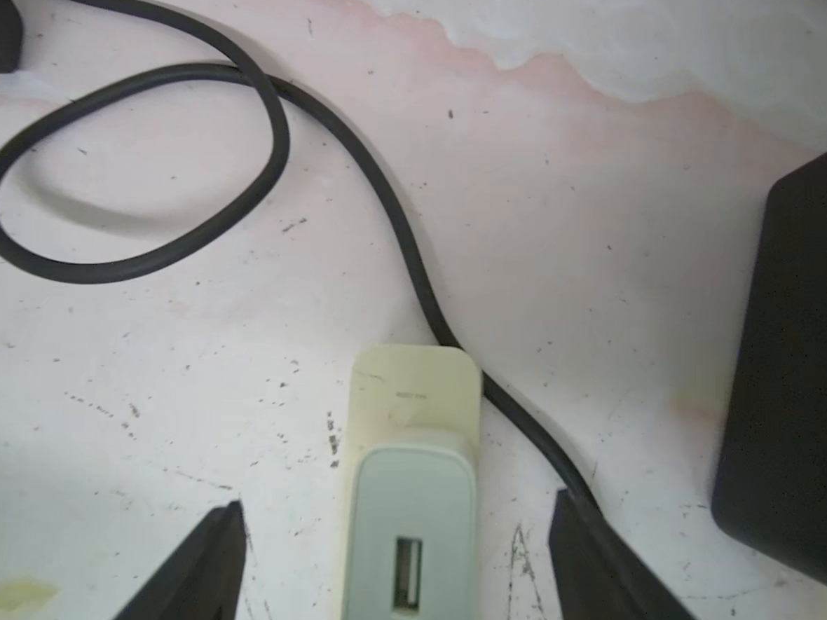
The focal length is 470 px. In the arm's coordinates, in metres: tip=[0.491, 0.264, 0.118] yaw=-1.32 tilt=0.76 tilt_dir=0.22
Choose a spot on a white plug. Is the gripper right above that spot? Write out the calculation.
White plug: at (413, 562)
Going straight down, the gripper lands at: (396, 529)
Error right in the image ~ 0.004 m
Error up in the image ~ -0.006 m
Image right, in the arm's axes = (cos(yaw), sin(yaw)) = (cos(-1.32), sin(-1.32)) = (0.248, -0.969)
Image up, in the arm's axes = (-sin(yaw), cos(yaw)) = (0.969, 0.248)
Move = error right * image right + error up * image up = 0.004 * (0.248, -0.969) + (-0.006) * (0.969, 0.248) = (-0.005, -0.005) m
Target = tip + move = (0.491, 0.264) + (-0.005, -0.005) = (0.486, 0.259) m
Length of the move = sqrt((-0.005)**2 + (-0.005)**2) = 0.007 m
Lined up (within 0.02 m)? 0.007 < 0.02, so yes
